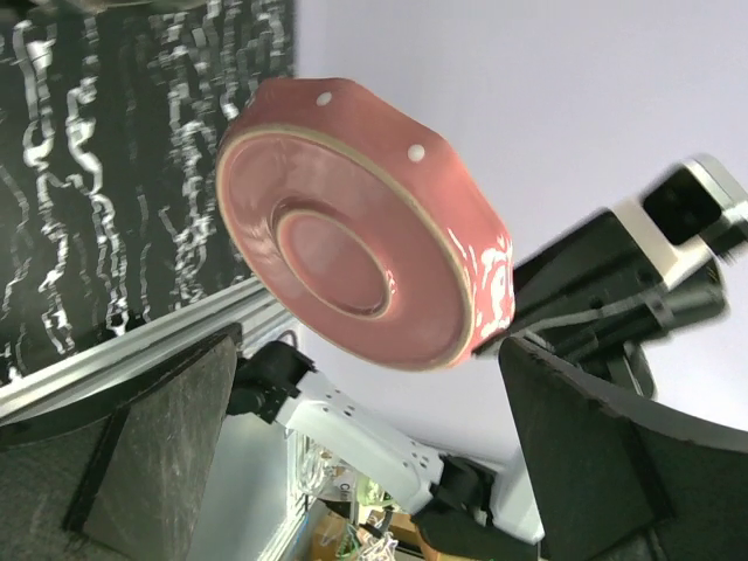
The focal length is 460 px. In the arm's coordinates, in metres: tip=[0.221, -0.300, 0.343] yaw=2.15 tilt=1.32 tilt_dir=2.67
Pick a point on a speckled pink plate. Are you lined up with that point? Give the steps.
Speckled pink plate: pixel (354, 210)
Where the gripper would land if it went straight down: left of the image
Gap right in the image ≈ 0.071 m
Gap up in the image ≈ 0.028 m
Image right, in the arm's axes = (cos(yaw), sin(yaw)) = (cos(2.15), sin(2.15)) = (-0.547, 0.837)
Image up, in the arm's axes = (-sin(yaw), cos(yaw)) = (-0.837, -0.547)
Move = gap right * image right + gap up * image up = 0.071 * (-0.547, 0.837) + 0.028 * (-0.837, -0.547) = (-0.062, 0.044) m
New position = tip + move = (0.221, -0.300) + (-0.062, 0.044) = (0.159, -0.256) m
Distance to move = sqrt((-0.062)^2 + 0.044^2) = 0.076 m
Lined up (within 0.02 m)? 0.076 >= 0.02, so no
